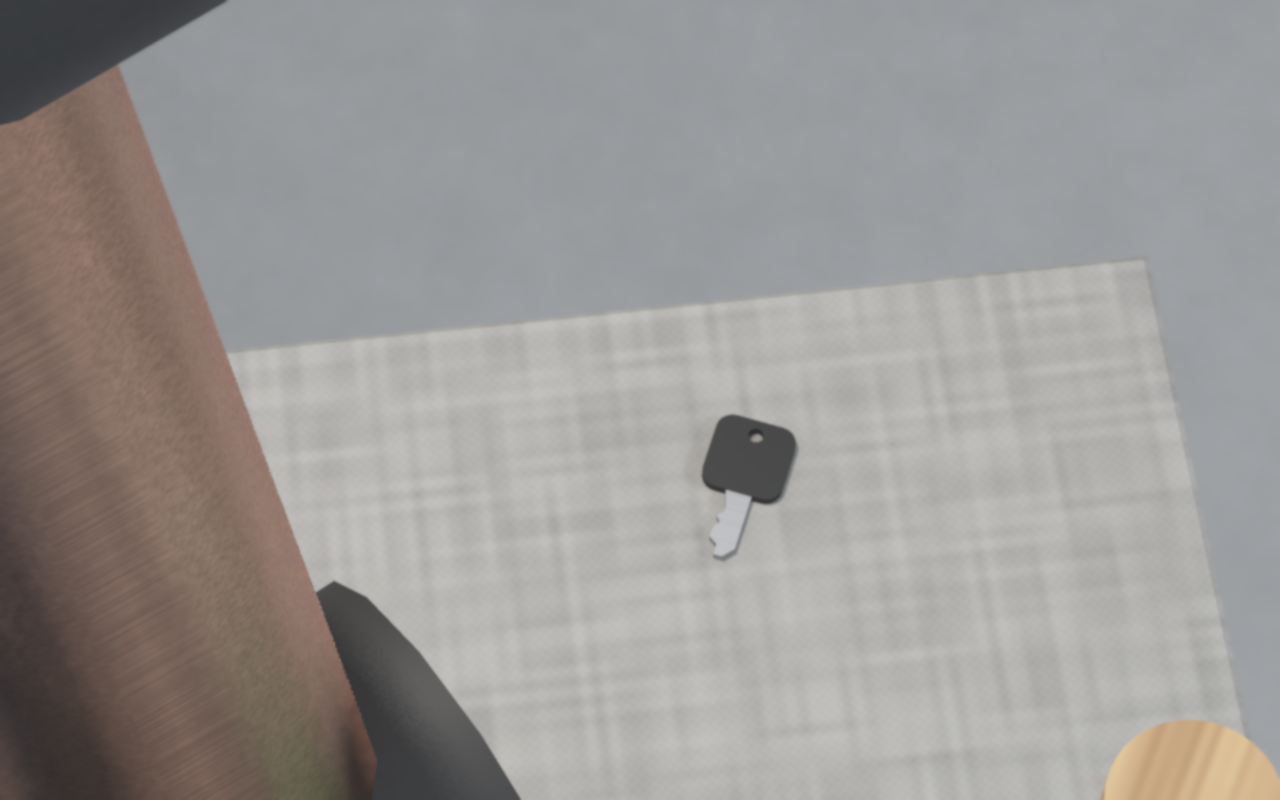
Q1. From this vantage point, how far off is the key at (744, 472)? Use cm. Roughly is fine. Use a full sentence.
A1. The depth of the key at (744, 472) is 97 cm.

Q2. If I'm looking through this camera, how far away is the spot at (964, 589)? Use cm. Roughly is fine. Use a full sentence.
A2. From where the picture was taken, the spot at (964, 589) is about 96 cm away.

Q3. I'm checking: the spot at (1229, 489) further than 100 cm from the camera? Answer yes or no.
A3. Yes.

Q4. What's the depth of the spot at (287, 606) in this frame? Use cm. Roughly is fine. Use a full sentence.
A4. The spot at (287, 606) sits 70 cm from the camera.

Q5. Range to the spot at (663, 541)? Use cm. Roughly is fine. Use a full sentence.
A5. In camera coordinates, the spot at (663, 541) has a depth of 97 cm.

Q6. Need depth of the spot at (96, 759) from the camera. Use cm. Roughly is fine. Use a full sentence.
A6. The spot at (96, 759) has a depth from the camera of 69 cm.

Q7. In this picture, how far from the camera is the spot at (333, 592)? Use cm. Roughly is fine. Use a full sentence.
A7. The image puts the spot at (333, 592) at a depth of 80 cm.

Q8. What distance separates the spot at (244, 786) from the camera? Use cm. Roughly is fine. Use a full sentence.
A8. The camera is separated from the spot at (244, 786) by 71 cm.

